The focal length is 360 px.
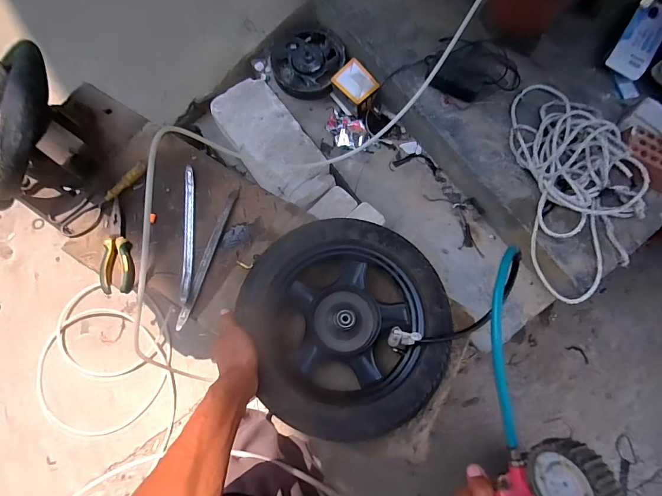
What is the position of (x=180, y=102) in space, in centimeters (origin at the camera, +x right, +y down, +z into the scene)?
(-56.4, -54.7, 134.2)

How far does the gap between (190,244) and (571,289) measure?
3.396 feet

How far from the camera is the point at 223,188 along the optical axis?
2.468 feet

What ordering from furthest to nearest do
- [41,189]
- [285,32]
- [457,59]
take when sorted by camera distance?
[285,32] → [457,59] → [41,189]

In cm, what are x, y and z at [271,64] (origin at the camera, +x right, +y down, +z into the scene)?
(-21.9, -67.2, 130.6)

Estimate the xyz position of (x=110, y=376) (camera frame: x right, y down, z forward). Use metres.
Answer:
(-0.892, 0.520, 1.446)

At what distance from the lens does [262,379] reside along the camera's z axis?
22.00 inches

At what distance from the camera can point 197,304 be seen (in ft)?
2.207

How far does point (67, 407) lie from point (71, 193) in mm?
1031

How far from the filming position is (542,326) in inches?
53.90

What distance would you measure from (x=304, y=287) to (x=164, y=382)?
0.965 metres

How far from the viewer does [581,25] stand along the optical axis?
1.197m

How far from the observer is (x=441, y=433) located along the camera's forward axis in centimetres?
132.4

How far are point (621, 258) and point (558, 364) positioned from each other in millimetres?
496

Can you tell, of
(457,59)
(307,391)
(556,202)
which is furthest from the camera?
(457,59)

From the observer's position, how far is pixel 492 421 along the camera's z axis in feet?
4.154

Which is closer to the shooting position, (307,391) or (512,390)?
(307,391)

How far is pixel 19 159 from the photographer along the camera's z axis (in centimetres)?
62.7

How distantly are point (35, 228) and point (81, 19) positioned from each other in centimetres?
83.8

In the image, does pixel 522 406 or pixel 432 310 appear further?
pixel 522 406

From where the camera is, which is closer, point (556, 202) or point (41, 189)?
point (41, 189)

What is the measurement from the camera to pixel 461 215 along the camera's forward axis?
47.28 inches

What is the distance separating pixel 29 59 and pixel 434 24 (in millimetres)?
1156
